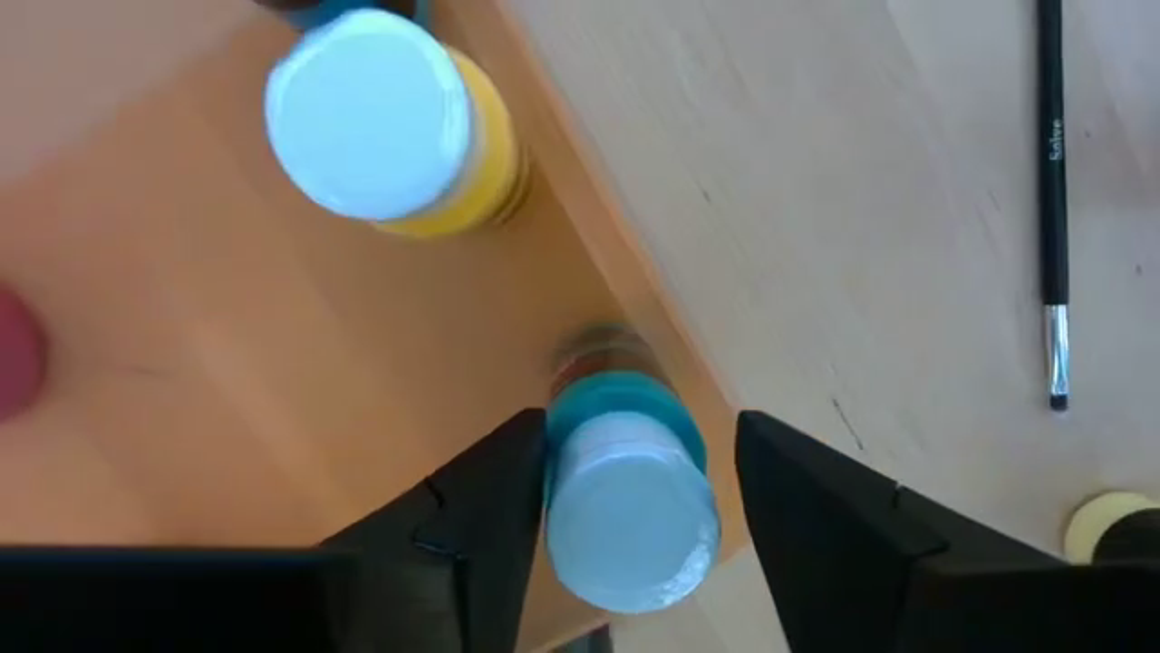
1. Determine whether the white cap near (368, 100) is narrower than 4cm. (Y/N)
Y.
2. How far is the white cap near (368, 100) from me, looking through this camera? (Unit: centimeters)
7.5cm.
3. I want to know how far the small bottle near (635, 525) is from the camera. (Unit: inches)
3.4in.
